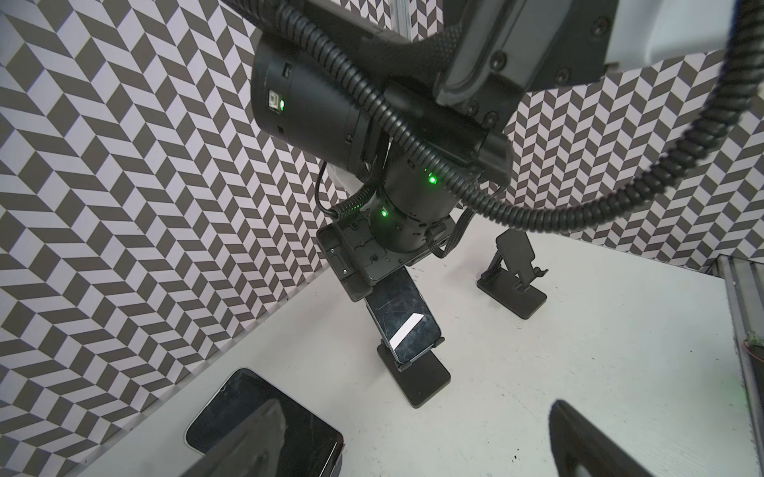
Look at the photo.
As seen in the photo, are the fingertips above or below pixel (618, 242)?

below

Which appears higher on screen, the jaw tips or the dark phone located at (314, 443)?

the jaw tips

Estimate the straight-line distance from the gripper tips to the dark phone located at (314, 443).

roughly 26 cm

